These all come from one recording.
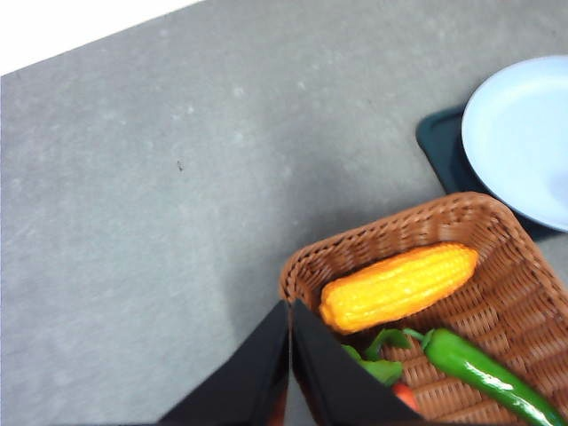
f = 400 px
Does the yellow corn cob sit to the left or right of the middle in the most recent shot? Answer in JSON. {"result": "right"}
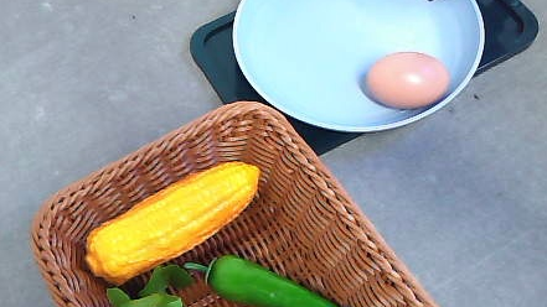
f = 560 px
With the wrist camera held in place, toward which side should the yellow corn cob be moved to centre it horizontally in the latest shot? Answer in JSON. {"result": "right"}
